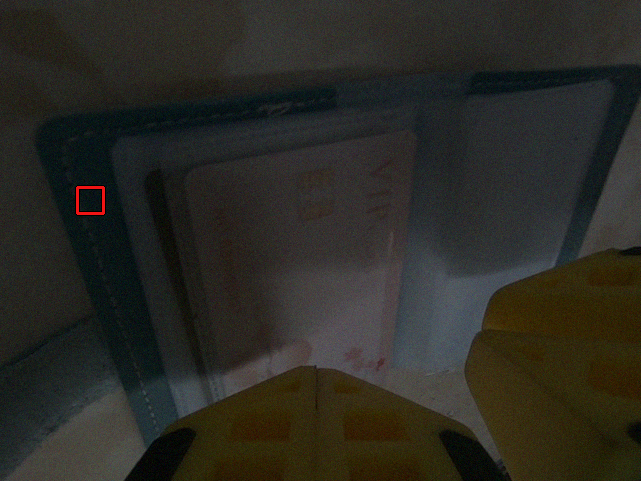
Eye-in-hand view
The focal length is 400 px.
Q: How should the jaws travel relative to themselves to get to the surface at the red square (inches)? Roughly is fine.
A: For the tool tip to get to the surface at the red square, move it 2 in to the left, 2 in up and 0 in back.
